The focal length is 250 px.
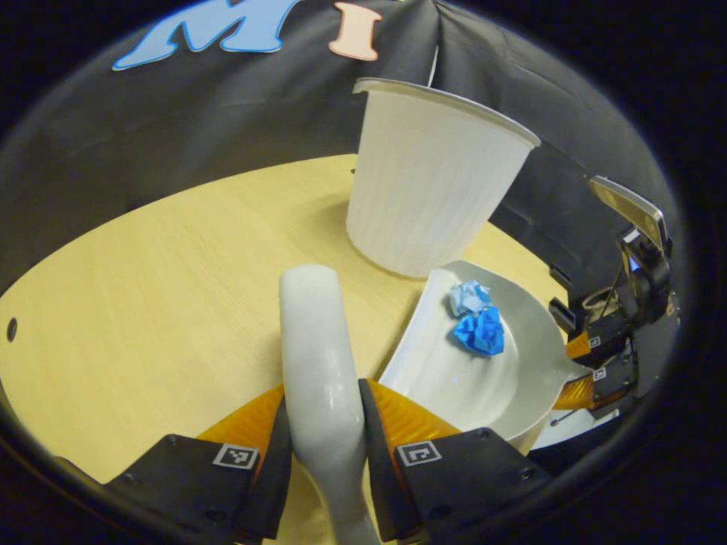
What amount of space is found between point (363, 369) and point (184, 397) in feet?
0.61

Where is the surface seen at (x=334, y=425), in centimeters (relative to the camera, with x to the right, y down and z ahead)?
(-1.1, 8.3, 9.4)

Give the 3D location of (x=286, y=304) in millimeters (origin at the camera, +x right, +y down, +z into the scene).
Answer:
(-44, 21, 134)

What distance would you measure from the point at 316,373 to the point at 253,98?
0.51 meters

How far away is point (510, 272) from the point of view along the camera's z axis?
43.5 cm

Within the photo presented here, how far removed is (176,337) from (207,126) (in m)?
0.40

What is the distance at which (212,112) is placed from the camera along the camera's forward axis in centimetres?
26.7

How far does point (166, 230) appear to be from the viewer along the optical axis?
0.876ft

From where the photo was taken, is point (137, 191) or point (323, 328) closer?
point (323, 328)

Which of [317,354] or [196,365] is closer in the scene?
[317,354]

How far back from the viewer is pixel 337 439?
8.9 centimetres

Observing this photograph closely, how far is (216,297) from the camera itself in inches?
9.04

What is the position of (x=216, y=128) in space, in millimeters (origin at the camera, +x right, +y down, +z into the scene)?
(-251, -303, 299)

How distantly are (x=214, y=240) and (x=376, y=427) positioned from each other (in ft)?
1.03

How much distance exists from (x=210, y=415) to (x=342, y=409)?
5.97 inches

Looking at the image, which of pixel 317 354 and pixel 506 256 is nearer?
pixel 317 354

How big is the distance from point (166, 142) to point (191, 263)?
259 mm

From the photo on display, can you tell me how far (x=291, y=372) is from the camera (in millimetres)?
111

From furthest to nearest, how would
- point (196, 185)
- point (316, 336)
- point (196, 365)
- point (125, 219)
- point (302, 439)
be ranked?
point (196, 185) > point (125, 219) > point (196, 365) > point (316, 336) > point (302, 439)

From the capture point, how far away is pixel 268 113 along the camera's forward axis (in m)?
0.36

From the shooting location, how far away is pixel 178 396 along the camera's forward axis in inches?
5.79

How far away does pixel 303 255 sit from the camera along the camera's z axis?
1.001 ft

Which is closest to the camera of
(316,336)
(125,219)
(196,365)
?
(316,336)
